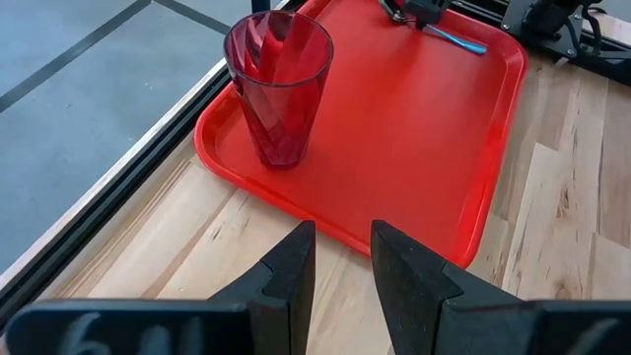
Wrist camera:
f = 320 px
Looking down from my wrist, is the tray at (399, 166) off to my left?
No

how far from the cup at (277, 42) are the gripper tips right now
About 9.7in

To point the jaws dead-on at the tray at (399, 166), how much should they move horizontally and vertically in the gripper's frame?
Right: 3.7in and down: 2.6in

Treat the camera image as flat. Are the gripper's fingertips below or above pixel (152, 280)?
Above

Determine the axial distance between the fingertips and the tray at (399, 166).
About 11.5in

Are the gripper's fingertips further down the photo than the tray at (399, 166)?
Yes

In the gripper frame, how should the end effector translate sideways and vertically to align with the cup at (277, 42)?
Left: 1.9in and up: 2.9in

